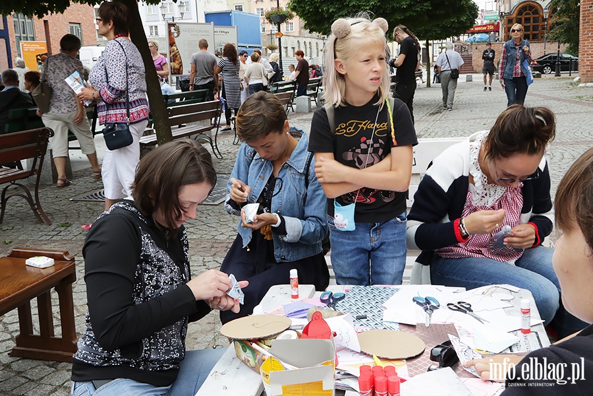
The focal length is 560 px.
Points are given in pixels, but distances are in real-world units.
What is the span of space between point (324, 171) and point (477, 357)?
3.73 ft

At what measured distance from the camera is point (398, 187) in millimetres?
2615

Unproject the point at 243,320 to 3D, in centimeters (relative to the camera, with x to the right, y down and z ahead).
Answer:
(-18, 41, 191)

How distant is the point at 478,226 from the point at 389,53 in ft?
3.65

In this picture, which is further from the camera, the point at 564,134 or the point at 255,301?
the point at 564,134

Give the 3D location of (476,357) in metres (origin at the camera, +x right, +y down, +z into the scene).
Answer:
(0.54, 0.48, 1.70)

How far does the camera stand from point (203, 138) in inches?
401

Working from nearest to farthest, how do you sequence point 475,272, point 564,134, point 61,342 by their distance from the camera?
point 475,272 < point 61,342 < point 564,134

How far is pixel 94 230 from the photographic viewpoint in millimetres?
1854

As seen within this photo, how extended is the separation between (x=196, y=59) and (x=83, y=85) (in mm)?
6804

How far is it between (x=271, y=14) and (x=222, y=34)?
2057 cm

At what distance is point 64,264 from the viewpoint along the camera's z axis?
3121mm

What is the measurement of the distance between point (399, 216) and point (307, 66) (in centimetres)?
1382

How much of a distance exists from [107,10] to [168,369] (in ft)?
13.7

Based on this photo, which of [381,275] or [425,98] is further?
[425,98]

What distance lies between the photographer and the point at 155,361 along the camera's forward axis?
1.98 metres

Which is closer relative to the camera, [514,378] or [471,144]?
[514,378]

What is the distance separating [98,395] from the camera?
6.07 ft

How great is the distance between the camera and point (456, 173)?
269cm

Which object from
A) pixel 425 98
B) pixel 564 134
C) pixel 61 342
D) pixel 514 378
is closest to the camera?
pixel 514 378

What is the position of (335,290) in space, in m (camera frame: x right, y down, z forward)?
(0.16, 0.38, 2.29)

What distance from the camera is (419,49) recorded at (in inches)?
439

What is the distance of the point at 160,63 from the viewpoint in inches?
455
